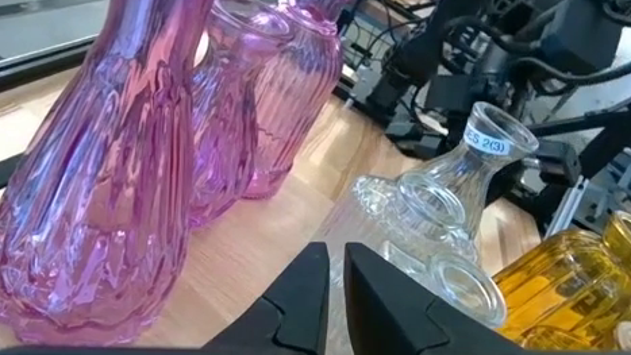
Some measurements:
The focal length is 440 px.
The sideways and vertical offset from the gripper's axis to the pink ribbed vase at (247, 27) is three centimetres left and six centimetres up.
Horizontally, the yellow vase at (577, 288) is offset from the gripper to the right.
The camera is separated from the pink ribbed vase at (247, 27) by seventeen centimetres.
